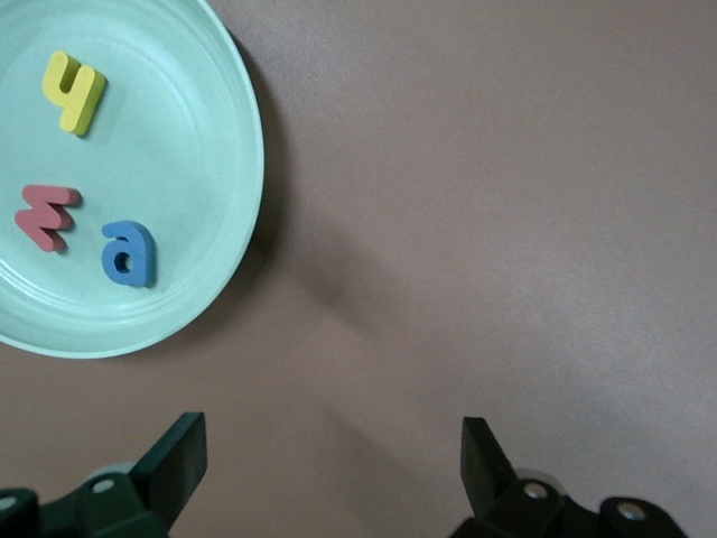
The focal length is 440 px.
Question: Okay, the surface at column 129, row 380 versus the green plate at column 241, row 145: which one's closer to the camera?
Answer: Pretty sure it's the green plate at column 241, row 145.

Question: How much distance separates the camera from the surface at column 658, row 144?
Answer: Depth: 21.0 centimetres.

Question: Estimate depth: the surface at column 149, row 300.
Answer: Looks like 23.2 centimetres.

